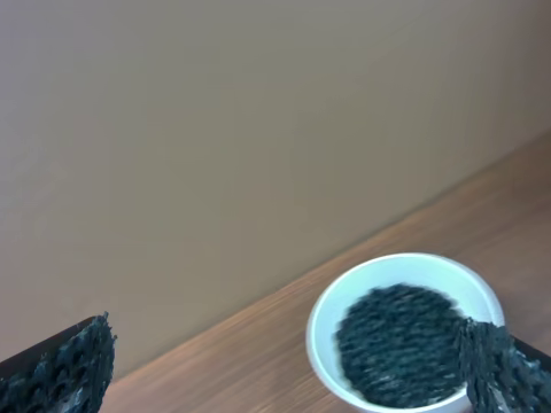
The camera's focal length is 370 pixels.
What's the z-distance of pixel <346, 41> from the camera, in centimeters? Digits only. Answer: 40.2
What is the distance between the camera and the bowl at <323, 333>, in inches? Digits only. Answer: 14.7
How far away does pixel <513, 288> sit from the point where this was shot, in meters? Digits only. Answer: 0.391
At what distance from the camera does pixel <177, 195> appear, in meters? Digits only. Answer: 0.407
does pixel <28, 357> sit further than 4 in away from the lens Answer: No.
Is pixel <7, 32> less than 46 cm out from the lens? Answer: Yes.
